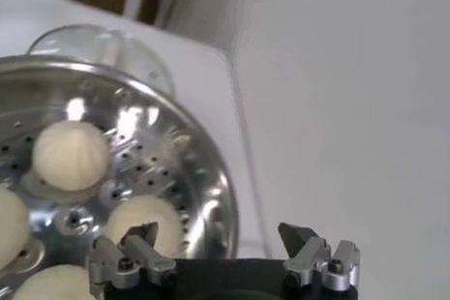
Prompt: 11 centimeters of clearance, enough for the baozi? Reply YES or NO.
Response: YES

